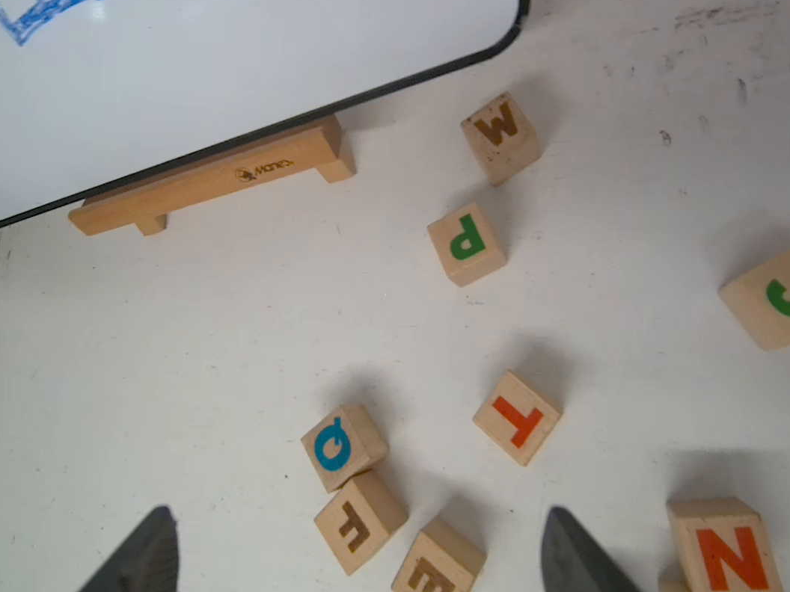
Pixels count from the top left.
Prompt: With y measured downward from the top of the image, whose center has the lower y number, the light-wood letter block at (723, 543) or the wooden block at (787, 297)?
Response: the wooden block

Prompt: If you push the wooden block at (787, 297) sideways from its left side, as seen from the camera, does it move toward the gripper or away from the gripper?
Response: away from the gripper

